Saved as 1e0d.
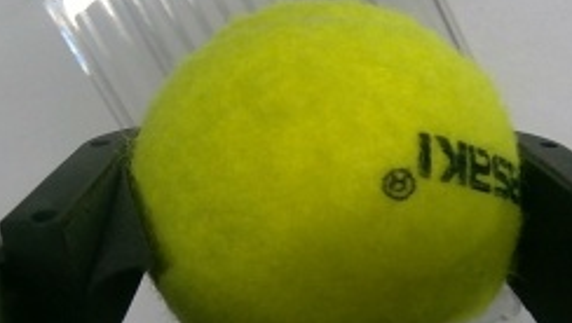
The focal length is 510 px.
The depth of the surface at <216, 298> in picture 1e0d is 8 centimetres.
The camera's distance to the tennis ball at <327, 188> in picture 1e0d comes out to 7 centimetres.
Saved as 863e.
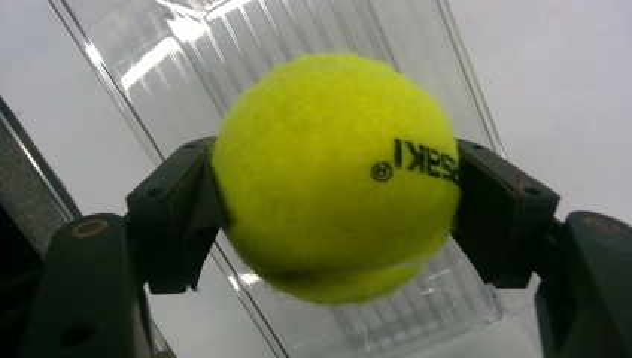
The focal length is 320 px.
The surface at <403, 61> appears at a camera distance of 16 centimetres.
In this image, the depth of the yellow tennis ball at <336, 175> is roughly 7 centimetres.
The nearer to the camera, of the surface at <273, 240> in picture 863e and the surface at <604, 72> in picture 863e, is the surface at <273, 240> in picture 863e.
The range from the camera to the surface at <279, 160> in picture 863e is 8 centimetres.
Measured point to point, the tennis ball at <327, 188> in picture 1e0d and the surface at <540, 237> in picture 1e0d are 5 centimetres apart.
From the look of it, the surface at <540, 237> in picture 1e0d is 9 centimetres from the camera.
